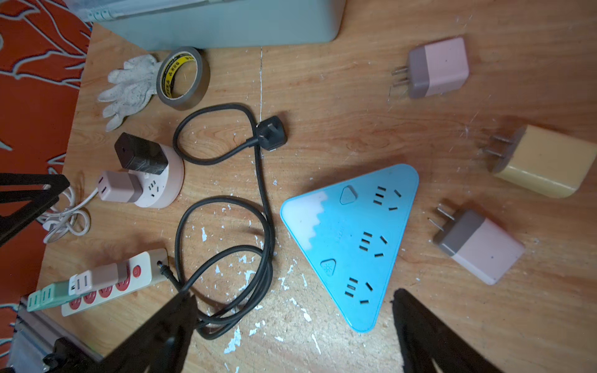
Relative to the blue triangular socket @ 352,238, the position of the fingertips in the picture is lower.
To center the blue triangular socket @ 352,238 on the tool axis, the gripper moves 2.2 inches right and 1.8 inches down.
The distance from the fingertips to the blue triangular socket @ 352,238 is 4.7 inches.
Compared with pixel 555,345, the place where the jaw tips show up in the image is higher.
